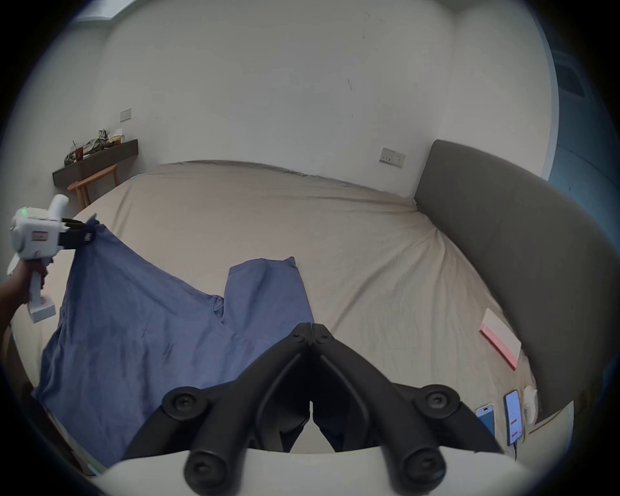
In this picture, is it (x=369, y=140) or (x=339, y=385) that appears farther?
(x=369, y=140)

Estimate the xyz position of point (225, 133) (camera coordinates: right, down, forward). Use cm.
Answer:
(-55.6, -76.1, 98.5)

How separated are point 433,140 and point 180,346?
160.0 cm

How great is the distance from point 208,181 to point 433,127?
4.794ft

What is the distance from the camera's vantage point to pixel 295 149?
3.515 ft

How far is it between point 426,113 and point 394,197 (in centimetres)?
66.2

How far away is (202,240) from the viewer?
1.507 ft

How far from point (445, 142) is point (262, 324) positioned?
1.334 m

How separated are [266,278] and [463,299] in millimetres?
600

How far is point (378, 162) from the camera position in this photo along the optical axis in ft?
3.619

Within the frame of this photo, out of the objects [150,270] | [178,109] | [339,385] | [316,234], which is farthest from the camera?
[178,109]

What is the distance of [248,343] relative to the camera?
273mm

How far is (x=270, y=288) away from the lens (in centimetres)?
37.3

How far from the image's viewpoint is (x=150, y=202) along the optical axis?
0.570 metres

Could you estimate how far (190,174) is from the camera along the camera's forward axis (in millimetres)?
870

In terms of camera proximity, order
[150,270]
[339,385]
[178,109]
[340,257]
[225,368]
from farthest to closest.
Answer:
1. [178,109]
2. [340,257]
3. [150,270]
4. [225,368]
5. [339,385]

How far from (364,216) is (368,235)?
156 millimetres

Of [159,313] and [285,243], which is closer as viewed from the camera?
[159,313]

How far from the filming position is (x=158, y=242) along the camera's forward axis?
411 millimetres

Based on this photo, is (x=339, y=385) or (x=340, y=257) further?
(x=340, y=257)

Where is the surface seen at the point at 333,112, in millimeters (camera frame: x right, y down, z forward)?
(142, -833, 919)

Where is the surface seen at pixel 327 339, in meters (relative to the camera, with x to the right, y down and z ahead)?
(0.009, 0.047, 0.087)

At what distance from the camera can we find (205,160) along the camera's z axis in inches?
42.68
